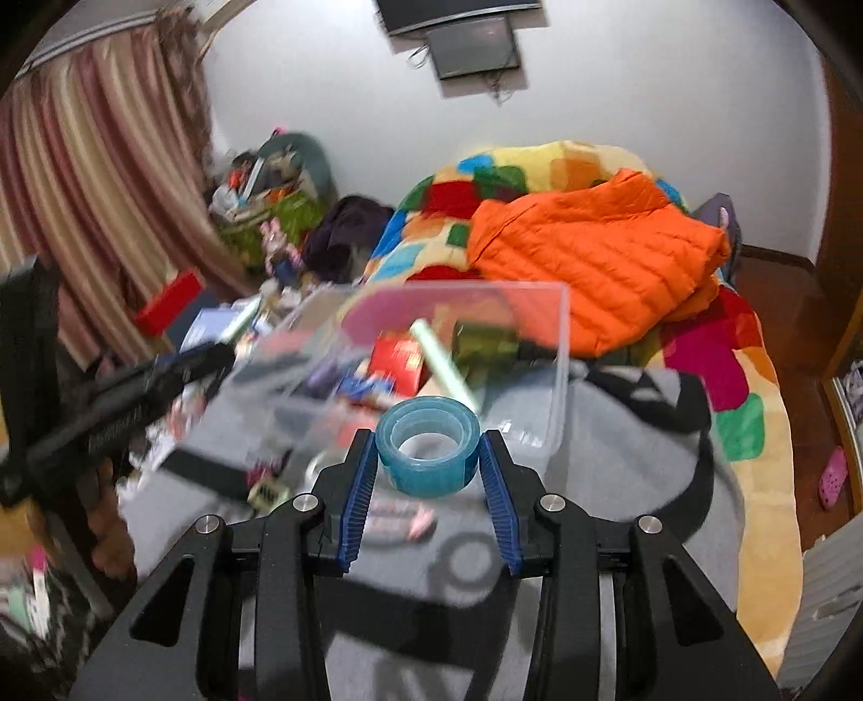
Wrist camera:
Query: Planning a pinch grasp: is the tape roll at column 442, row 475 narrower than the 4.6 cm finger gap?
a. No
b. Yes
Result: b.
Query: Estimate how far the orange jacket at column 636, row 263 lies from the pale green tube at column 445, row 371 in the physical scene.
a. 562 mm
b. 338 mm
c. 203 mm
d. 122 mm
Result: b.
